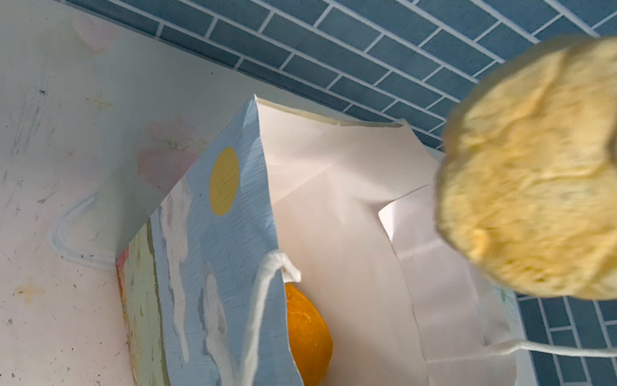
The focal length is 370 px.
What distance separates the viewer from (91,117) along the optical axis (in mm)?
390

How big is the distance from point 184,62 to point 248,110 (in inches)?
15.60

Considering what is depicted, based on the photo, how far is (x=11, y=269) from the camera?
28.5 cm

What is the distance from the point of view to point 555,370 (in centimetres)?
79.1

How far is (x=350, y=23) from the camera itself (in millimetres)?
556

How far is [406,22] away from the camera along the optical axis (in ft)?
1.88

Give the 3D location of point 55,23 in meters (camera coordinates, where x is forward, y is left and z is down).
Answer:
(0.405, 0.296, -0.186)

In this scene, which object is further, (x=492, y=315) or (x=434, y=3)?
(x=434, y=3)

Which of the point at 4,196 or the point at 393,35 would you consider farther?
the point at 393,35

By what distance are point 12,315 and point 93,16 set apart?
1.138 feet

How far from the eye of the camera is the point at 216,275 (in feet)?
0.55

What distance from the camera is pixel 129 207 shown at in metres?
0.38

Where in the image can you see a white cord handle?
[252, 341]

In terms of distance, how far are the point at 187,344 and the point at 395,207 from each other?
0.15 meters

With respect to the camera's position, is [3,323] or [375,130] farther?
[3,323]

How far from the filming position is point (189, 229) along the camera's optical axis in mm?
196

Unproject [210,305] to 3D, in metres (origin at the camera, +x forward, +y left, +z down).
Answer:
(0.172, 0.049, 0.052)

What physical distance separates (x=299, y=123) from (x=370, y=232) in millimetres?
107
